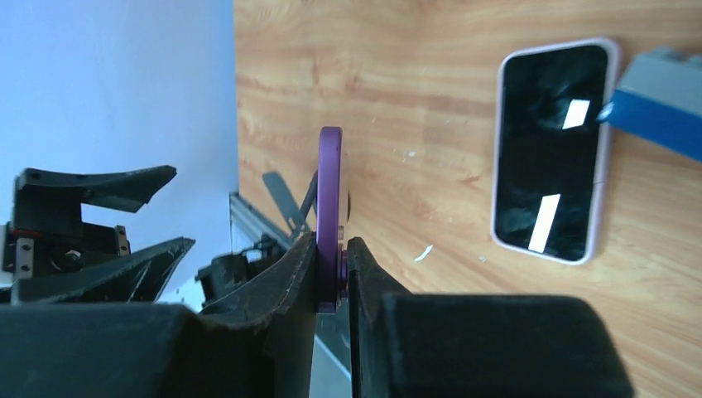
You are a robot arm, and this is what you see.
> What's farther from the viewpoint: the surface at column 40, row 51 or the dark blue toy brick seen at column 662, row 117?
The surface at column 40, row 51.
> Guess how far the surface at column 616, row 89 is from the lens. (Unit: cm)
19.7 centimetres.
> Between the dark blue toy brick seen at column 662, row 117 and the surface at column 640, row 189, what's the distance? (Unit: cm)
5.6 centimetres.
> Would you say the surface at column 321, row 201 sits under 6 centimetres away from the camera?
No.
